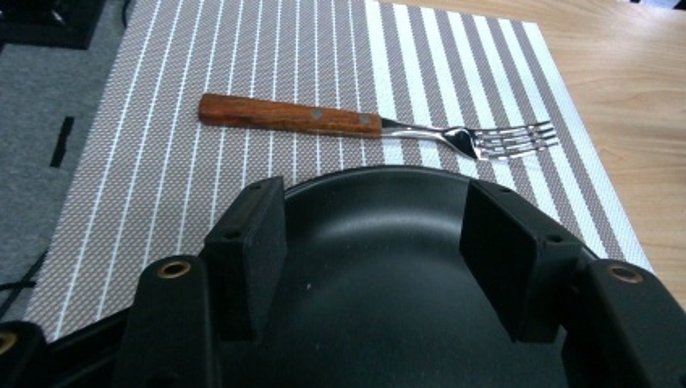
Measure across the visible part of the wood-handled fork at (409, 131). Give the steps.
Real size ≈ 21.8 cm
Edges: (200, 114), (555, 144)
Size in pixels = sqrt((555 - 200)^2 + (144 - 114)^2) = 356 px
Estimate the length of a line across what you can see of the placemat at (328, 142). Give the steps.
Real size ≈ 30.7 cm
Edges: (77, 173), (577, 112)
Size in pixels = sqrt((577 - 77)^2 + (173 - 112)^2) = 504 px
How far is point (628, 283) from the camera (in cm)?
6.3
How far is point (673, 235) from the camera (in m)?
0.211
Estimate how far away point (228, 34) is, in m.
0.223
